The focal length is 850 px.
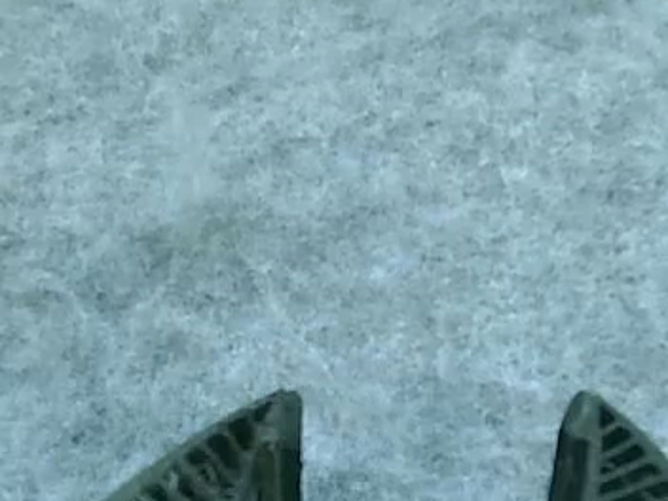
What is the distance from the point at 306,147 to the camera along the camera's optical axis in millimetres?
175

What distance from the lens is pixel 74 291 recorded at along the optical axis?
0.174m

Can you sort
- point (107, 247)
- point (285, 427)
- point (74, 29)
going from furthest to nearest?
point (74, 29), point (107, 247), point (285, 427)

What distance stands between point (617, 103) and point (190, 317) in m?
0.093

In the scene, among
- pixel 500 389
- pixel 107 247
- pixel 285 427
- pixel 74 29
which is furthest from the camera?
pixel 74 29

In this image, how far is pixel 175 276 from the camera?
0.559ft

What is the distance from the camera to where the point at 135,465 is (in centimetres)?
15.9

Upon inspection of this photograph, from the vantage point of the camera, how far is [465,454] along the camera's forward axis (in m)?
0.148

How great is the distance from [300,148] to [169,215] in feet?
0.098

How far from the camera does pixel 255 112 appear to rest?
180 millimetres

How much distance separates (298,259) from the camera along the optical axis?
0.546 ft

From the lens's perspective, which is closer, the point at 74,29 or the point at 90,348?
the point at 90,348

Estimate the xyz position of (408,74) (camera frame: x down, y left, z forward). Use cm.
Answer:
(-3.6, -1.5, 17.6)

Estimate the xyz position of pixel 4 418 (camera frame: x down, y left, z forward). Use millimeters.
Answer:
(33, 64, 168)

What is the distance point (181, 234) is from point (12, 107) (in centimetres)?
5.4

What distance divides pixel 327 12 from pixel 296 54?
0.038 feet

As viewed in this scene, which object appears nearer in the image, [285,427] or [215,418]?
[285,427]

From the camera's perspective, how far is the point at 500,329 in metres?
0.154

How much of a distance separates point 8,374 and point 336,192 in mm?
74

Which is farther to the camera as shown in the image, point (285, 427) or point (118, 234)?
point (118, 234)

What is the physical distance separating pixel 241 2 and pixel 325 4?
0.019 meters

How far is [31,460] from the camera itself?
0.164 m

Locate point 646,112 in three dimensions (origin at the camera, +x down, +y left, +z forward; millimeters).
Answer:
(-26, -60, 163)
